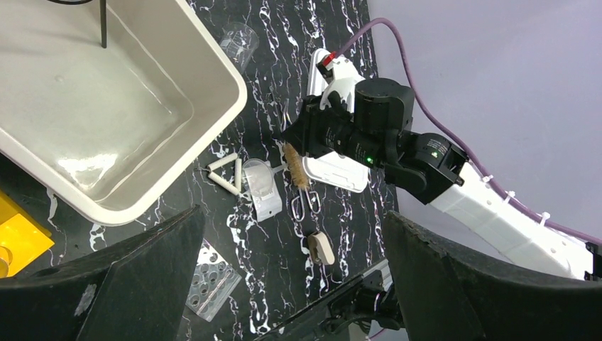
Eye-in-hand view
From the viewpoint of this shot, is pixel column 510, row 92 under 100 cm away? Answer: Yes.
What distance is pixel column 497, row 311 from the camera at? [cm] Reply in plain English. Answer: About 6.2 cm.
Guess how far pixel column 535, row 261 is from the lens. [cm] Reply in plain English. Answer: Roughly 36.2 cm.
